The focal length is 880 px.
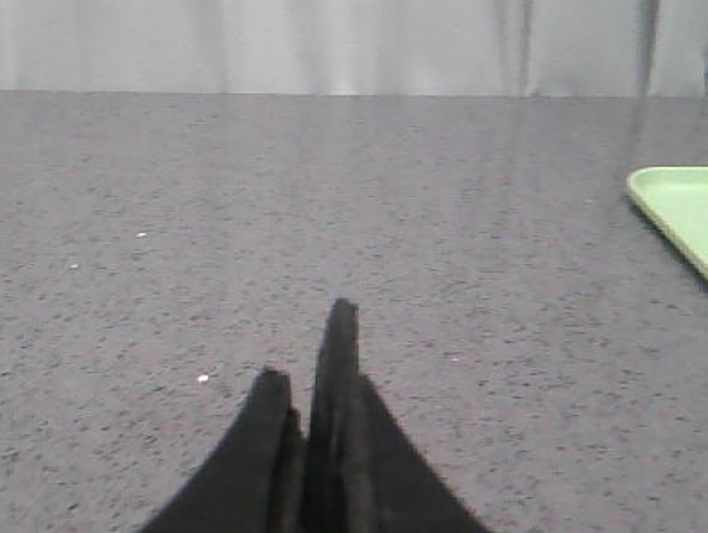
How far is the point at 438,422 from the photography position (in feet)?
1.18

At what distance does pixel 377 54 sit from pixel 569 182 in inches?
9.09

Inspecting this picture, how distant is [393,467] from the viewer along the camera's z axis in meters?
0.09

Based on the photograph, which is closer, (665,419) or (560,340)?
(665,419)

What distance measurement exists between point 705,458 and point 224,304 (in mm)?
224

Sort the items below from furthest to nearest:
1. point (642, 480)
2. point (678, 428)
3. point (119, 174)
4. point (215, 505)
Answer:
point (119, 174)
point (678, 428)
point (642, 480)
point (215, 505)

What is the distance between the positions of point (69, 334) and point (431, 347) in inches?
6.61

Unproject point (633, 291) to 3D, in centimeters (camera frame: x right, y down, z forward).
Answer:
(14.5, 1.3, 46.6)

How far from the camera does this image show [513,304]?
17.62 inches

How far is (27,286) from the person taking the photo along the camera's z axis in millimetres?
444

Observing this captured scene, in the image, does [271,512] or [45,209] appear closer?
[271,512]

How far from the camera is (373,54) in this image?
0.75 metres

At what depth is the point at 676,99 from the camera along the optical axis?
77.4cm

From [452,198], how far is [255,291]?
0.17m

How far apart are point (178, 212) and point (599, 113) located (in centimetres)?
38.0

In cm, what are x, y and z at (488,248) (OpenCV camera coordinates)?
(7.7, -1.0, 50.4)

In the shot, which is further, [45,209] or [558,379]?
[45,209]

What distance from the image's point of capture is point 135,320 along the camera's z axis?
16.50 inches

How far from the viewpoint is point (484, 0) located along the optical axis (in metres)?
0.73

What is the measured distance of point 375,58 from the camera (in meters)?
0.75

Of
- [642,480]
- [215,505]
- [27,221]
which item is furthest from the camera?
[27,221]

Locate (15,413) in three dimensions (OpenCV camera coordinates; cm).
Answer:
(-13.7, 5.9, 35.4)

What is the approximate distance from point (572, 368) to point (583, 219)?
168 millimetres
